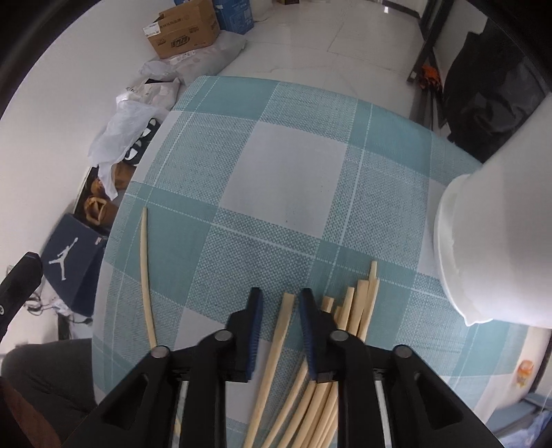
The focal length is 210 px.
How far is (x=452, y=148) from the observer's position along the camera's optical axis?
0.421 feet

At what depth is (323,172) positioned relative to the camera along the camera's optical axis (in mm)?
129

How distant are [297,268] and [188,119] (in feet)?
0.470

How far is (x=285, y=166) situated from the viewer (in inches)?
5.16

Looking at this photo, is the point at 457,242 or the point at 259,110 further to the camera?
the point at 259,110

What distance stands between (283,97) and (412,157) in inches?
4.29

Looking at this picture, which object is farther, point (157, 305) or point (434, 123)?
point (434, 123)

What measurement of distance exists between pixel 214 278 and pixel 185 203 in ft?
0.175

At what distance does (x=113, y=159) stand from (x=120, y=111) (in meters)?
0.204

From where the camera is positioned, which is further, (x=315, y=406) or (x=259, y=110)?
(x=259, y=110)

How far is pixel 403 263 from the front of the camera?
0.389 ft

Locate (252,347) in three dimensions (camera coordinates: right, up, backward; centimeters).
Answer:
(-1.2, -4.3, -7.4)

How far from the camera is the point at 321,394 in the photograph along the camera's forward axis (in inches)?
4.04

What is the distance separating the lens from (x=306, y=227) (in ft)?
0.410

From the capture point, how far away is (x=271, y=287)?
12.1 cm

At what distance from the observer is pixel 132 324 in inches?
4.65

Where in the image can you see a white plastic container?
(497, 248)

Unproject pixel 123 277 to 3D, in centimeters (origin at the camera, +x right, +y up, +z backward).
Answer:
(-11.7, -2.9, -12.3)
